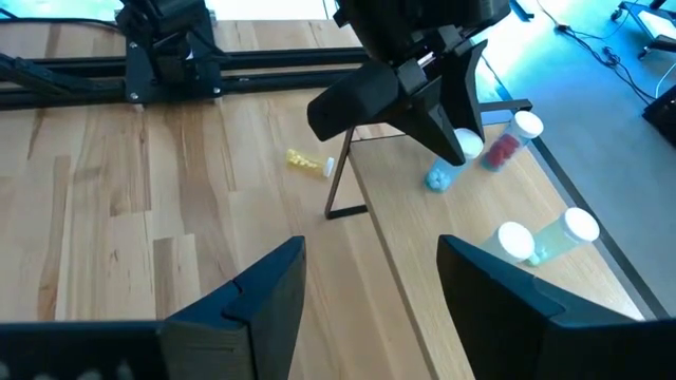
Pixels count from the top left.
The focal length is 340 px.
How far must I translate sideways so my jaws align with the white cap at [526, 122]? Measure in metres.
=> About 0.147 metres to the right.
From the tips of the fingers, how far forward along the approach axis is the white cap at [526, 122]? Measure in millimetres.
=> 202 millimetres.
